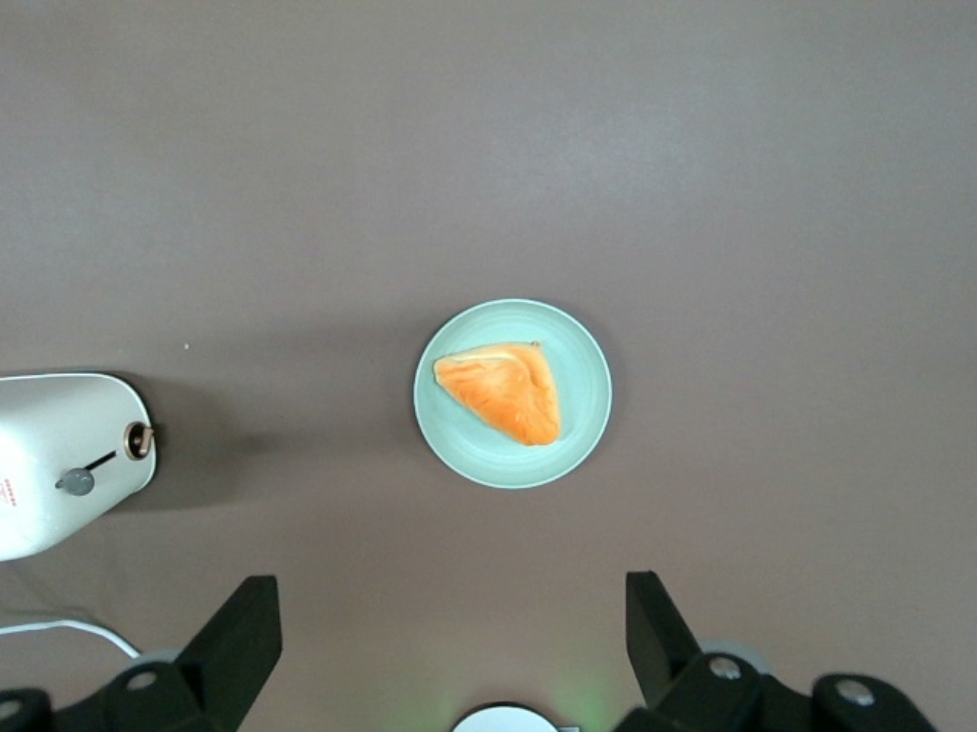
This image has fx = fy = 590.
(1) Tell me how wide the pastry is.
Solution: 95 millimetres wide.
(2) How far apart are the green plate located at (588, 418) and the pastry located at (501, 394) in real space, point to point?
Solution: My estimate is 102 millimetres.
